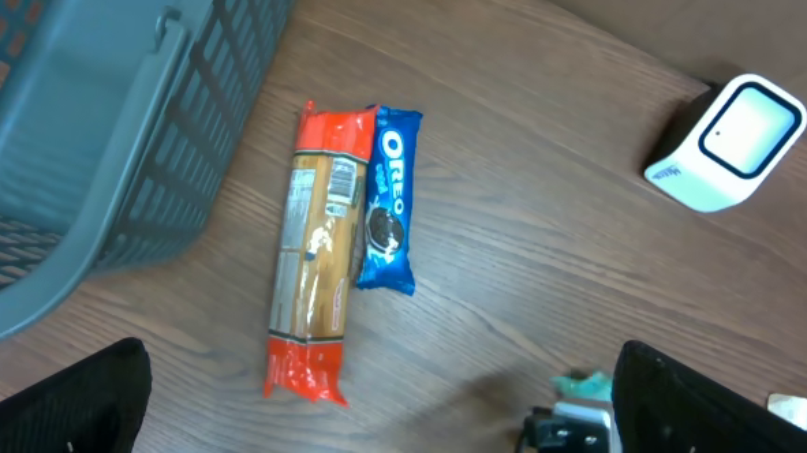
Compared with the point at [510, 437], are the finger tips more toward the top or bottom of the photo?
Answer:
top
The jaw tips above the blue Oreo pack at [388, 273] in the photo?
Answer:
no
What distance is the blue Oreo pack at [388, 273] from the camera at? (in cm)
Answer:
around 44.1 cm
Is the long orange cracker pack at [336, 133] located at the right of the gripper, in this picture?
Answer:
no
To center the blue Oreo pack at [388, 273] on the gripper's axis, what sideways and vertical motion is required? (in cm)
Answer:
right by 1.2 cm, down by 18.0 cm
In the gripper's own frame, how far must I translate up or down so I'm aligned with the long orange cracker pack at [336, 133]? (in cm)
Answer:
down by 5.5 cm
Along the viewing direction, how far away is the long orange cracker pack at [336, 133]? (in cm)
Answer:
around 44.3 cm
